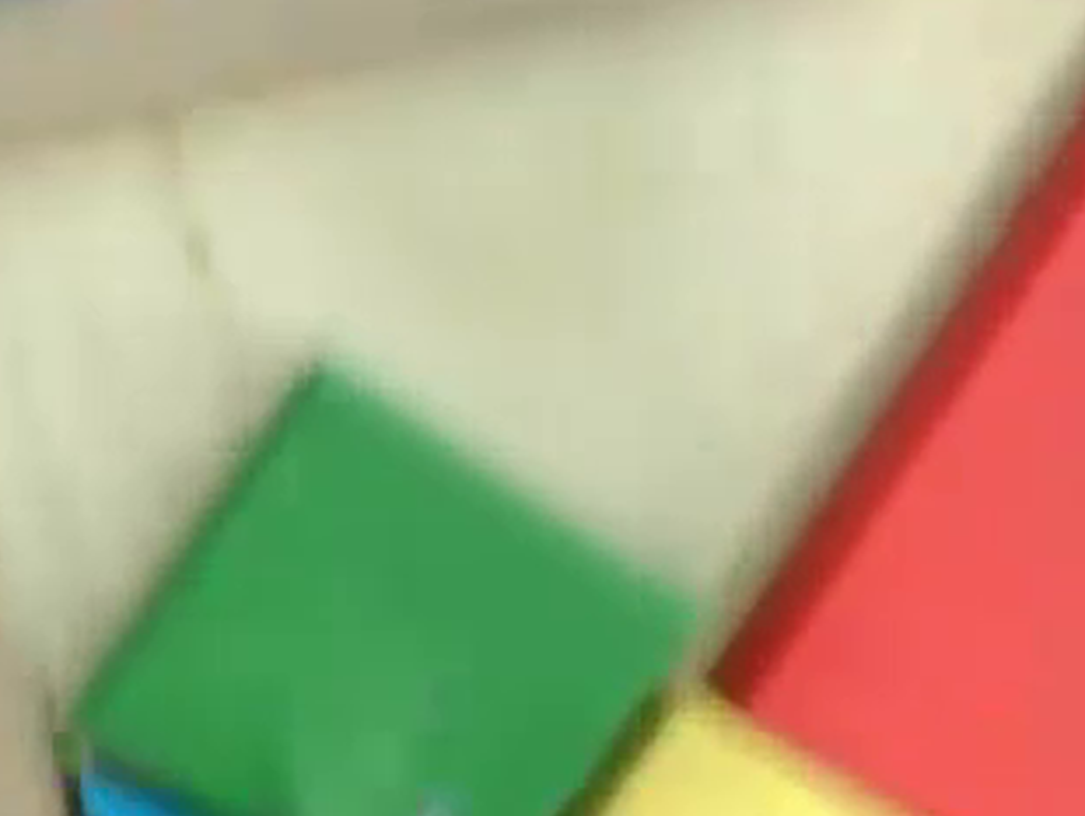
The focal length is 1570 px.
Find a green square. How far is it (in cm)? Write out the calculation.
Pixel: (379, 653)
Endpoints: (189, 545), (573, 797)
Size in pixels = √((573 − 189)² + (797 − 545)²) = 459 px
Real size ≈ 3.5 cm
Distance = focal length × real size / size in pixels = 1570 × 3.5 / 459 = 12.0 cm
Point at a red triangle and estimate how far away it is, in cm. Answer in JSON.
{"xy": [1055, 618], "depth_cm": 12.1}
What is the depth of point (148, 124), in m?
0.116
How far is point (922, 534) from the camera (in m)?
0.119
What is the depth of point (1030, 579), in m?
0.121
